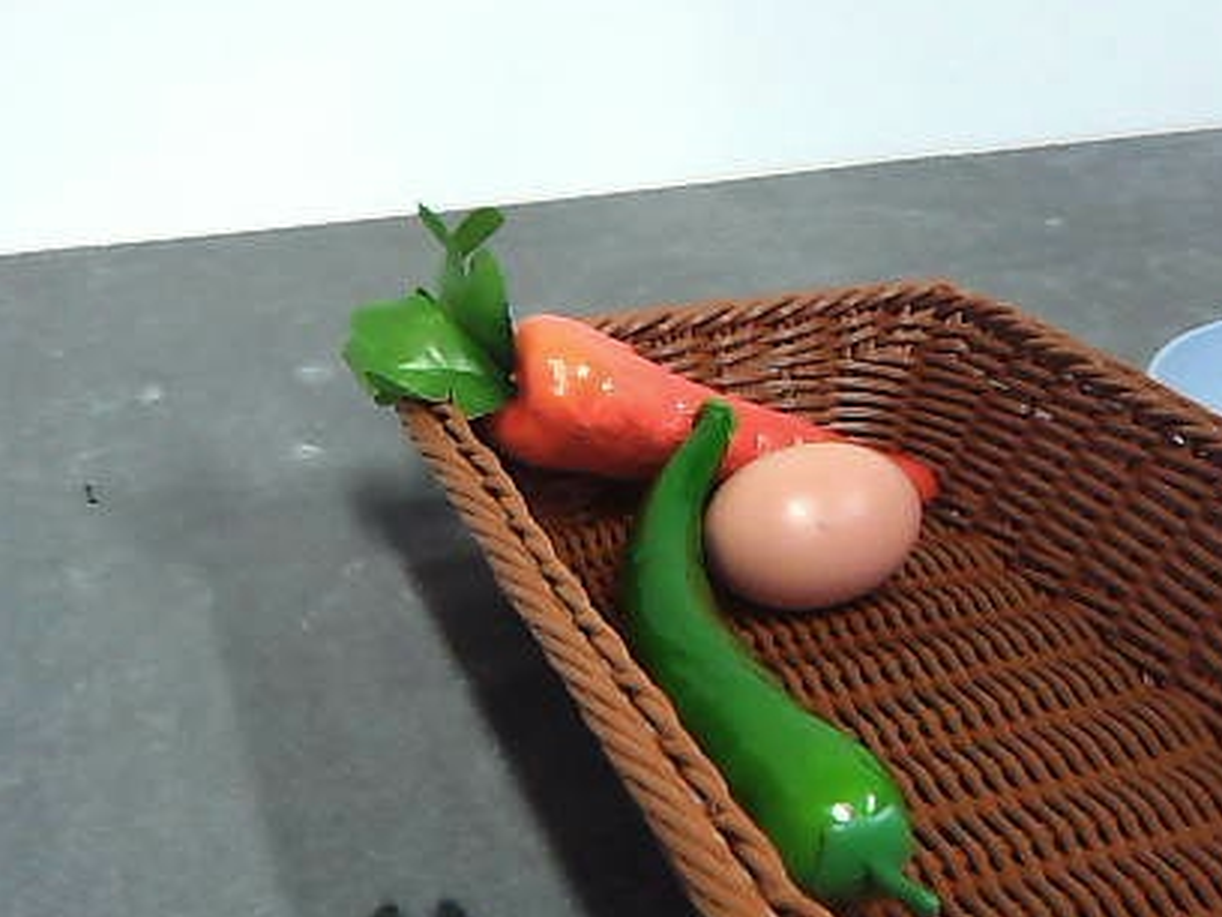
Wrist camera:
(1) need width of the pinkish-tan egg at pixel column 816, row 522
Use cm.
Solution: Probably around 5.7 centimetres.
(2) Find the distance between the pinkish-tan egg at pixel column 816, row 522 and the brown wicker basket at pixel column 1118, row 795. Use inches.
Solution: Best guess: 3.8 inches.
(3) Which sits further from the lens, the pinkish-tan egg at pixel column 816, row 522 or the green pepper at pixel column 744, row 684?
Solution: The more distant is the pinkish-tan egg.
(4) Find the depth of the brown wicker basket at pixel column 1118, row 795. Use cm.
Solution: Somewhere near 31.1 centimetres.
